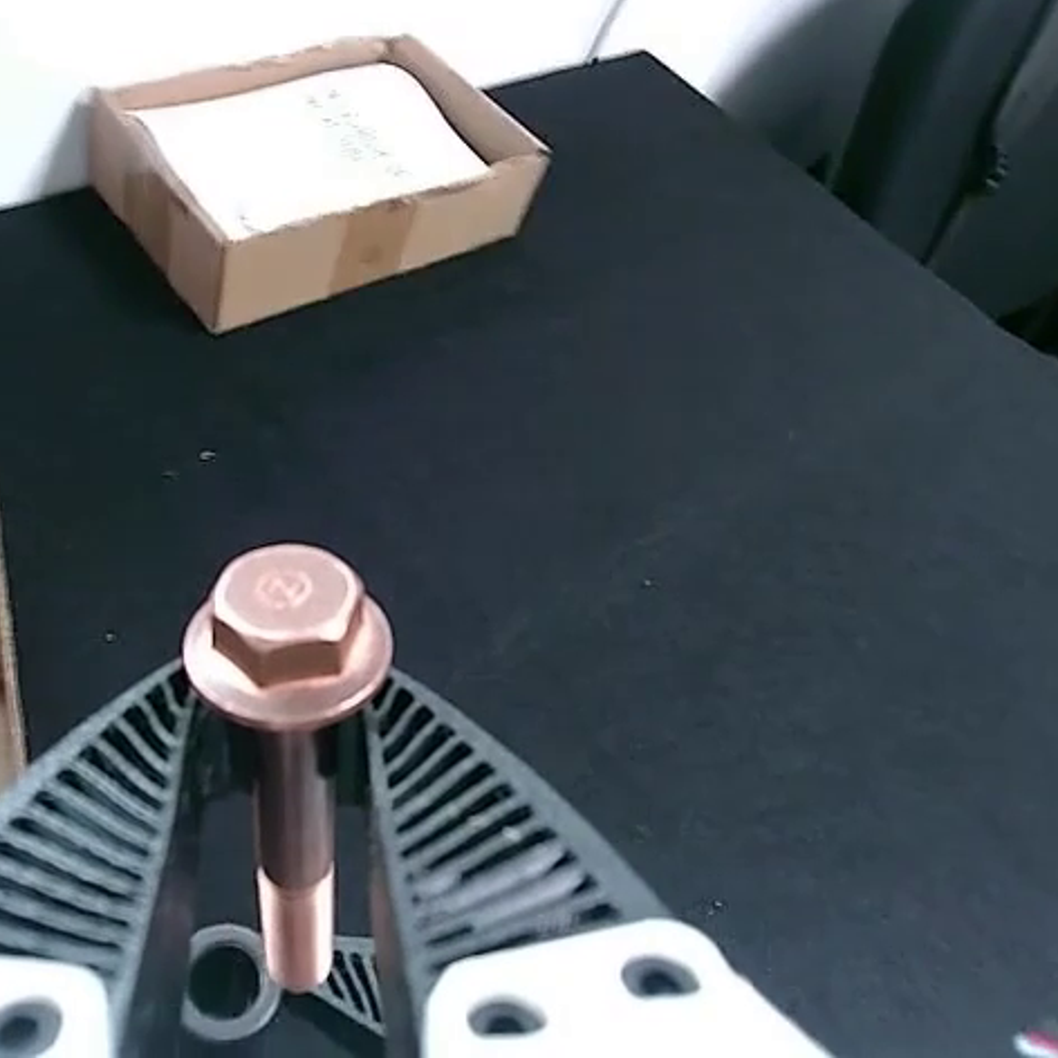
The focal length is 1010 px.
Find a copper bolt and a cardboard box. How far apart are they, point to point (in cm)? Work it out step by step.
Copper bolt: at (288, 644), depth ≈ 11.0 cm
Cardboard box: at (238, 283), depth ≈ 47.1 cm
Offset across the image ≈ 13.7 cm
Depth offset = 47.1 − 11.0 = 36.1 cm
Straight-line distance = √(offset across the image² + depth offset²) = √(13.7² + 36.1²) = 38.6 cm
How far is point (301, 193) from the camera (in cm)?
49.6
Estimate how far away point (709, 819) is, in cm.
37.2
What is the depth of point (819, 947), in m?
0.349
